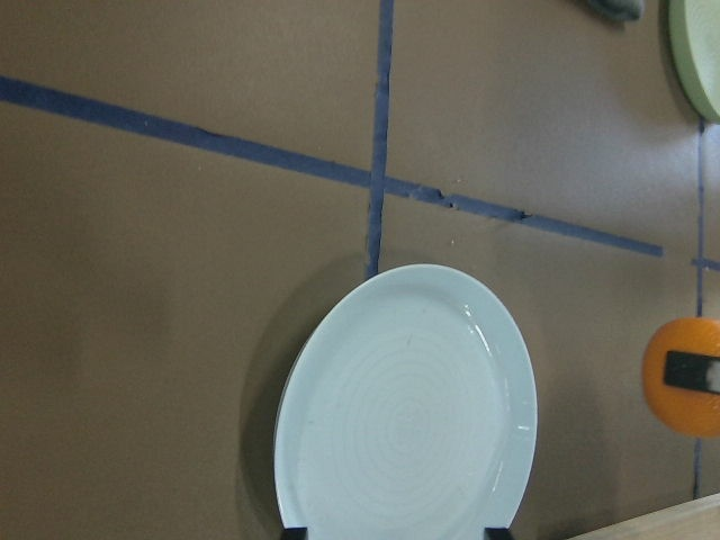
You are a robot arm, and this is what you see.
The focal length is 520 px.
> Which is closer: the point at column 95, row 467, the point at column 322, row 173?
the point at column 95, row 467
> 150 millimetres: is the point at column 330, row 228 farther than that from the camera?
yes
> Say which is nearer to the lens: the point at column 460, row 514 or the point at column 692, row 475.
the point at column 460, row 514
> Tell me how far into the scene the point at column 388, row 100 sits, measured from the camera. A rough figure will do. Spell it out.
three hundred twelve millimetres
